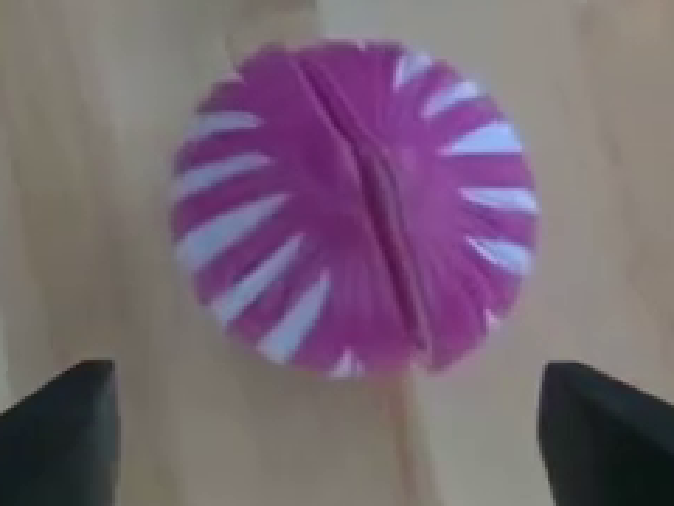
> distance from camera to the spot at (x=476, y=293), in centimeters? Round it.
13 cm
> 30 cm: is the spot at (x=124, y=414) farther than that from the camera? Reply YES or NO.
NO
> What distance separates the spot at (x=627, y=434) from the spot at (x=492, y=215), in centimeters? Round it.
5 cm
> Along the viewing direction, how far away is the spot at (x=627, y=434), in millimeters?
89 mm
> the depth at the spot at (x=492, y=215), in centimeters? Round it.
13 cm
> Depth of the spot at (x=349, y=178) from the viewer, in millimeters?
132 mm
